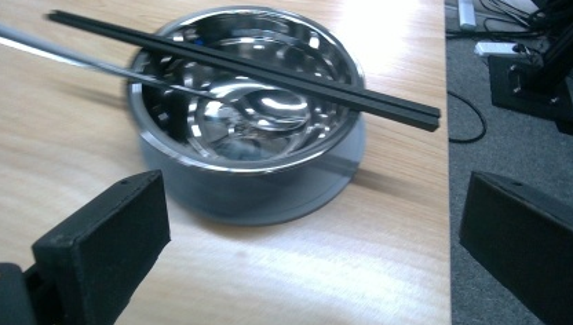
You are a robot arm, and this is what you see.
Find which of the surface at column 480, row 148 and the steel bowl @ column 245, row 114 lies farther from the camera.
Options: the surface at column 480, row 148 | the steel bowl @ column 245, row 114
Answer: the surface at column 480, row 148
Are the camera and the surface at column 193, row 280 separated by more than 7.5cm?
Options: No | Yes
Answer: Yes
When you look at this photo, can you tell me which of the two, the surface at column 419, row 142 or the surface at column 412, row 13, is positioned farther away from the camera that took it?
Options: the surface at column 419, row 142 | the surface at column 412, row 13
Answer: the surface at column 412, row 13
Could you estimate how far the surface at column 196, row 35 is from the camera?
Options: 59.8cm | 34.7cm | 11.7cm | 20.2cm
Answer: 20.2cm
